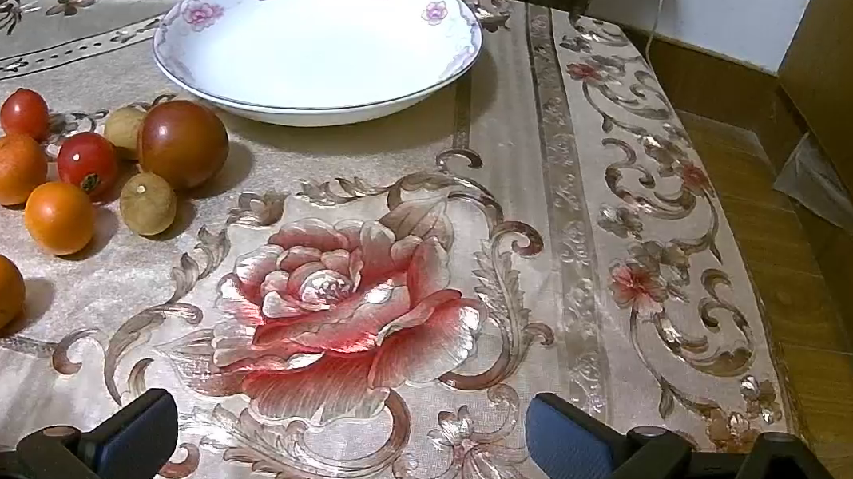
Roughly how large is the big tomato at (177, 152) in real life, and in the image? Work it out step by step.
Real span ≈ 3.5 cm
Endpoints: (164, 179), (200, 106)
Span in the image = √((200 − 164)² + (179 − 106)²) = 81 px
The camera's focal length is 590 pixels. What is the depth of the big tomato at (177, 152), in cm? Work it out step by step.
Distance from the camera = focal length × real span / span in the image = 590 × 3.5 / 81 = 25.5 cm
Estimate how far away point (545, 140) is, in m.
0.294
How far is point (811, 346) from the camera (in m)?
0.537
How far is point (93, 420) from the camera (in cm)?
18.5
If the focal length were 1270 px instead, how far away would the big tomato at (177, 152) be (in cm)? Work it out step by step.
Distance from the camera = focal length × real span / span in the image = 1270 × 3.5 / 81 = 54.9 cm
